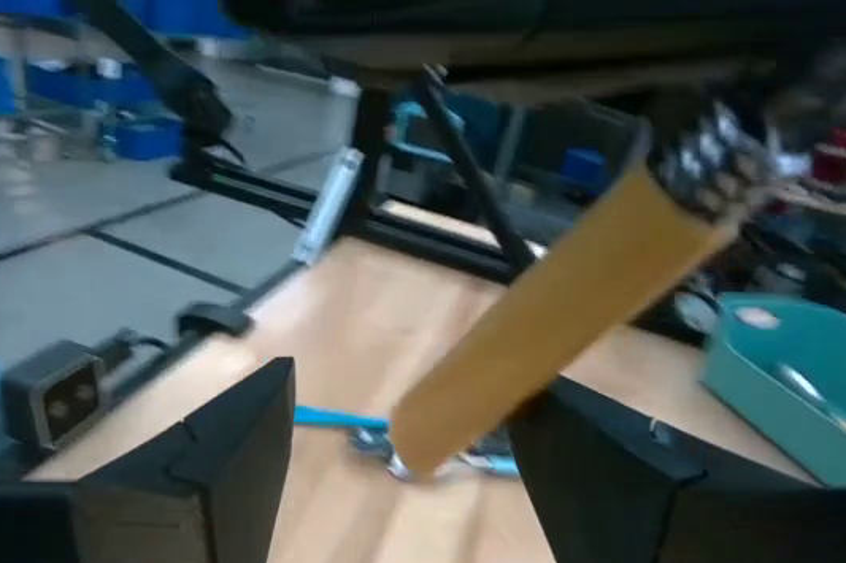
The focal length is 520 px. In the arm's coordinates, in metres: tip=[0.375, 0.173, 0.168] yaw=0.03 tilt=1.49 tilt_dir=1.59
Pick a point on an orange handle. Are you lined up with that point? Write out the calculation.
Orange handle: at (553, 310)
Going straight down, the gripper lands at: (398, 375)
Gap right in the picture: about 0.015 m
Gap up in the picture: about -0.024 m (measured in the arm's xy plane; from this camera angle, the point appears above the landing spot)
Picture right, in the arm's axes = (cos(yaw), sin(yaw)) = (cos(0.03), sin(0.03)) = (1.000, 0.030)
Picture up, in the arm's axes = (-sin(yaw), cos(yaw)) = (-0.030, 1.000)
Move = gap right * picture right + gap up * picture up = 0.015 * (1.000, 0.030) + (-0.024) * (-0.030, 1.000) = (0.016, -0.024) m
Goal = tip + move = (0.375, 0.173) + (0.016, -0.024) = (0.391, 0.149) m
Distance to move = sqrt(0.016^2 + (-0.024)^2) = 0.029 m
Lined up (within 0.02 m)? 0.029 >= 0.02, so no
